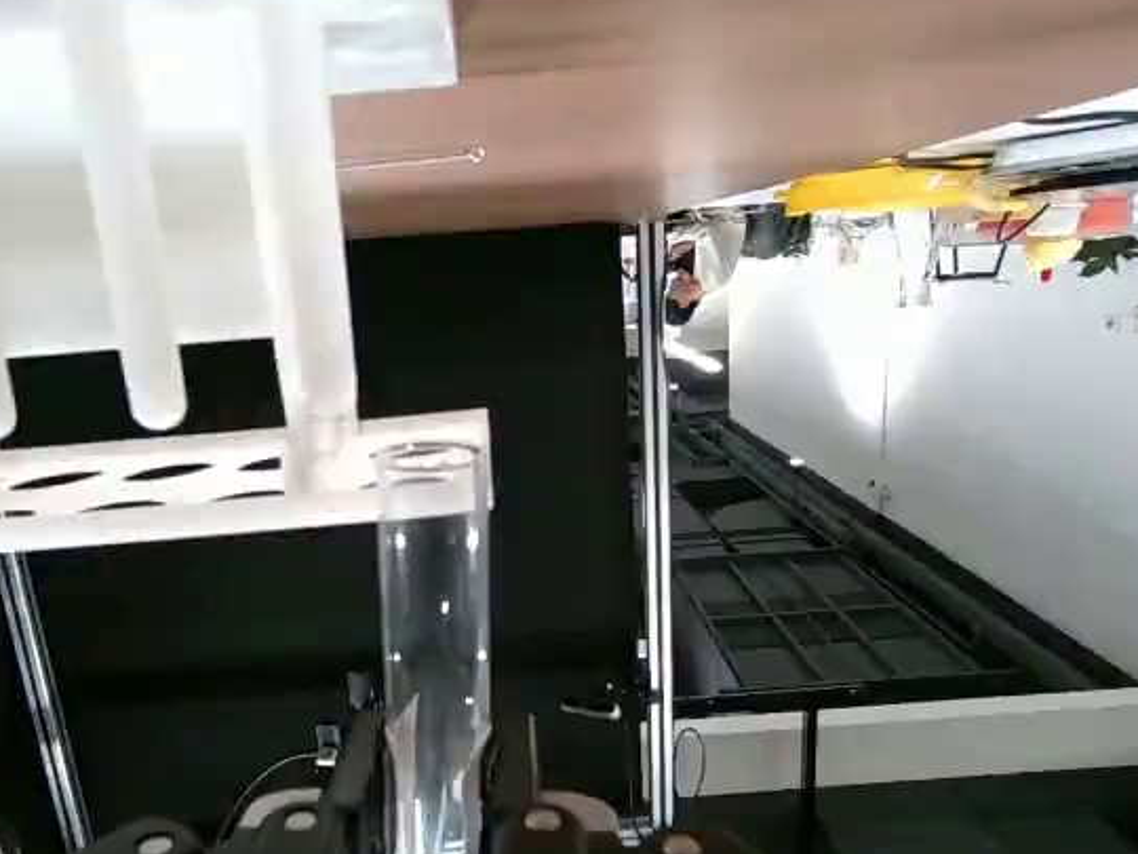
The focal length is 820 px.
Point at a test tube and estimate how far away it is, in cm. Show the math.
Pixel: (433, 488)
Opposite edges: (387, 714), (490, 710)
Size in pixels = sqrt((490 - 387)^2 + (714 - 710)^2) = 103 px
Actual size: about 1.8 cm
Depth = focal length * actual size / size in pixels = 820 * 1.8 / 103 = 14.3 cm
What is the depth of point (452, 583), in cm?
13.5
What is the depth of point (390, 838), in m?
0.143
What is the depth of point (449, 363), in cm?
139.9
